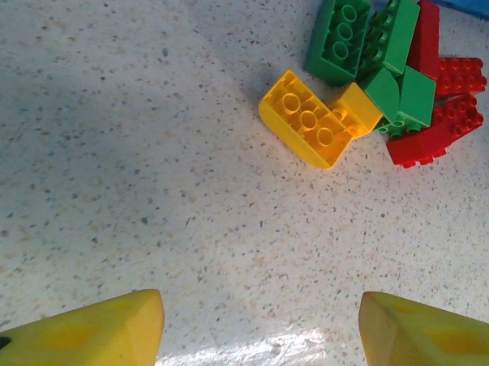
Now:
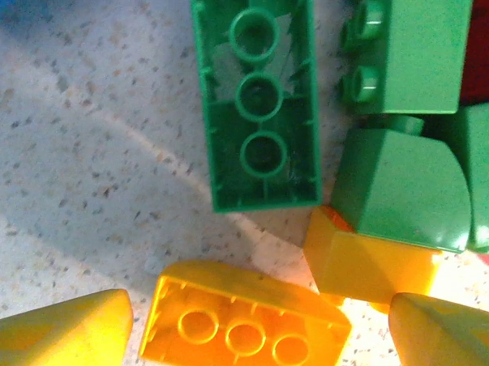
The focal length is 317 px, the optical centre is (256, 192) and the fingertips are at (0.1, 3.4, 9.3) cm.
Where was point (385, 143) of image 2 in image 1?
[379, 72]
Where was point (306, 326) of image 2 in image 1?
[334, 127]
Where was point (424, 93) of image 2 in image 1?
[396, 58]
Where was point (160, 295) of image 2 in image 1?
[283, 78]
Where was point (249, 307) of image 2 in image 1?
[313, 107]
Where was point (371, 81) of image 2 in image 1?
[380, 52]
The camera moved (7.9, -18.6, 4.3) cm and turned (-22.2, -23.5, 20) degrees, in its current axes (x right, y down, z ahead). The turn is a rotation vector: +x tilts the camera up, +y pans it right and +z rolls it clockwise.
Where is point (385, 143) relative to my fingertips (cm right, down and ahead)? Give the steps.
Same point in image 1: (379, 72)
Lens distortion: small
Corrected for the turn = (379, 72) rotated by (22.2, 23.5, -20) degrees = (536, -288)
Disparity in y = -288 - 143 = -431 px
Pixels from centre = -288 - 192 = -480 px
Depth = (focal length * move down - pixels from centre * move ahead) / disparity = (317 * (-18.6) - (-480) * 4.3) / (-431) = (-5896.2 - (-2064)) / (-431) = -3832.2 / (-431) = 8.9 cm
Right of the camera = (x - centre x) * depth / focal length = (385 - 256) * 8.9 / 317 = 3.6 cm
Down from the camera = (y - centre y) * depth / focal length = (143 - 192) * 8.9 / 317 = -1.4 cm
Offset = (right, down, depth) - fingertips = (3.6, -1.4, 8.9) - (0.1, 3.4, 9.3) = (3.5, -4.8, -0.4) cm
Between the fingers? no
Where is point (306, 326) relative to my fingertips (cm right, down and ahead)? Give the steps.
Same point in image 1: (334, 127)
Lens distortion: small
Corrected for the turn = (334, 127) rotated by (22.2, 23.5, -20) degrees = (464, -121)
Disparity in y = -121 - 326 = -447 px
Pixels from centre = -121 - 192 = -313 px
Depth = (focal length * move down - pixels from centre * move ahead) / disparity = (317 * (-18.6) - (-313) * 4.3) / (-447) = (-5896.2 - (-1345.9)) / (-447) = -4550.3 / (-447) = 10.2 cm
Right of the camera = (x - centre x) * depth / focal length = (306 - 256) * 10.2 / 317 = 1.6 cm
Down from the camera = (y - centre y) * depth / focal length = (326 - 192) * 10.2 / 317 = 4.3 cm
Offset = (right, down, depth) - fingertips = (1.6, 4.3, 10.2) - (0.1, 3.4, 9.3) = (1.5, 0.9, 0.9) cm
Between the fingers? maybe
